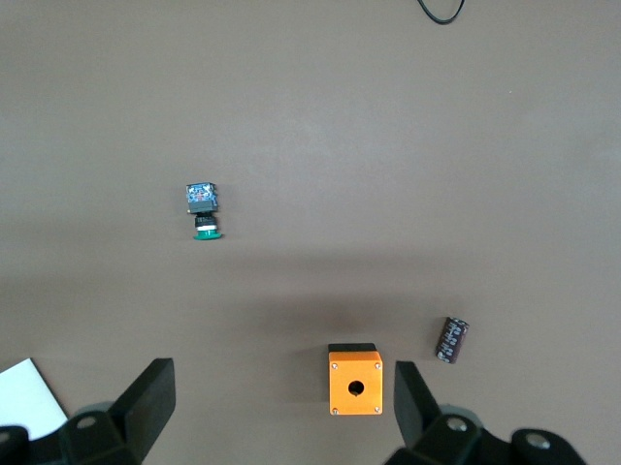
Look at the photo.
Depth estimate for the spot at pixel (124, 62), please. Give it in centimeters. 52.4 cm
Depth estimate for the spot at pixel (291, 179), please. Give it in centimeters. 54.1 cm
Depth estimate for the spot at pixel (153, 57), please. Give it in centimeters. 52.3 cm
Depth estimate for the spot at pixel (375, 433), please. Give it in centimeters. 58.3 cm
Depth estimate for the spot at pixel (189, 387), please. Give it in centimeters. 57.5 cm
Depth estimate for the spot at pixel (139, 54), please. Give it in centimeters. 52.3 cm
